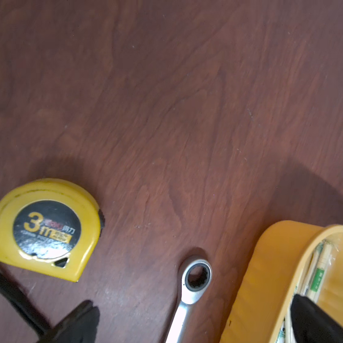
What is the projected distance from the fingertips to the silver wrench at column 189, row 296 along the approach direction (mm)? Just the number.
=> 63
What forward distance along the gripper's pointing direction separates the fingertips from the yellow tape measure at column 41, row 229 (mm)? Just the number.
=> 37
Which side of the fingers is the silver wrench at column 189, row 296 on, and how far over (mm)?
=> 8 to the left
